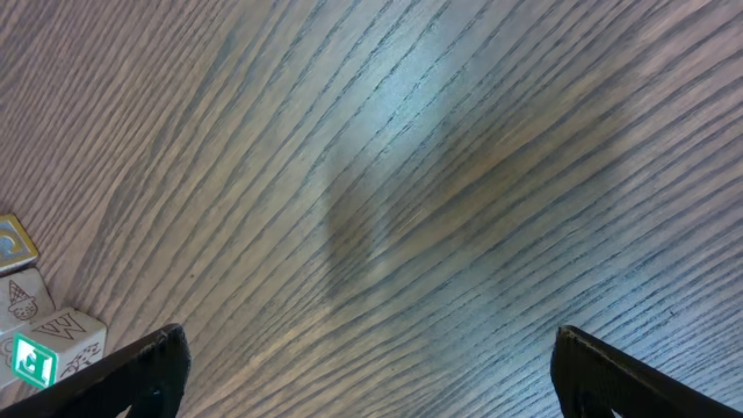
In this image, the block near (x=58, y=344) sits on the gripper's left.
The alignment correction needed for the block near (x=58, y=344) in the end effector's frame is 0.175 m to the left and 0.086 m down.
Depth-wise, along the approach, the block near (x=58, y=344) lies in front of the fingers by 0.086 m.
